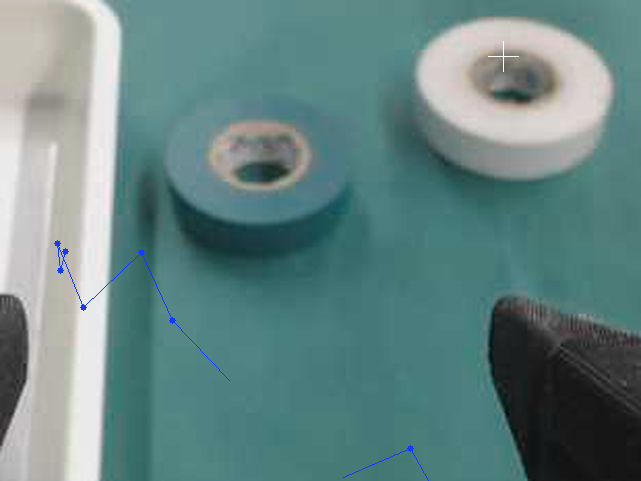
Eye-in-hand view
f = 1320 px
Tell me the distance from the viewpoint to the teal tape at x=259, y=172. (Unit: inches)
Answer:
About 20.1 inches
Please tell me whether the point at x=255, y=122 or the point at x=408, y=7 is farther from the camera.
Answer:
The point at x=408, y=7
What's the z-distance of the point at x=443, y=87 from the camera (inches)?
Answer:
About 20.6 inches
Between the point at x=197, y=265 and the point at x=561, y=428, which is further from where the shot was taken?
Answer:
The point at x=197, y=265
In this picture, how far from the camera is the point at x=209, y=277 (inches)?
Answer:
About 18.7 inches
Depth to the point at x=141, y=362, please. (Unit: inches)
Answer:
About 17.7 inches
